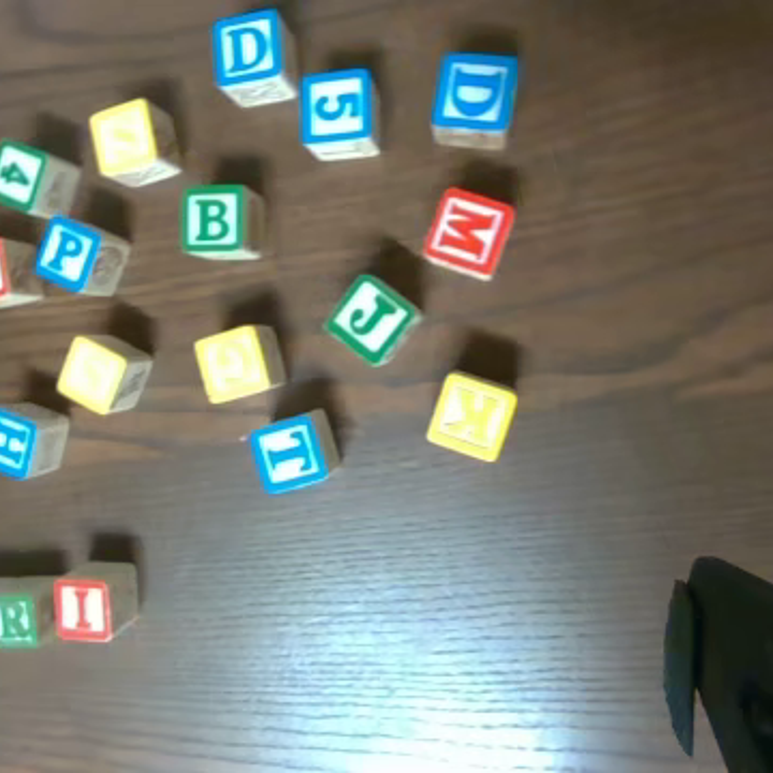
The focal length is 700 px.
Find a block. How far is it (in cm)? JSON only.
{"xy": [475, 409], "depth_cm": 29.1}
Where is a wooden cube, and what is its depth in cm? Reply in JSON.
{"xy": [108, 368], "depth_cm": 33.6}
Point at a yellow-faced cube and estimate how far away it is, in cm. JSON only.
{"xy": [237, 353], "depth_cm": 31.8}
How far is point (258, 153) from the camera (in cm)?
34.0
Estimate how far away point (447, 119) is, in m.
0.287
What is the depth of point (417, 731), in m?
0.337
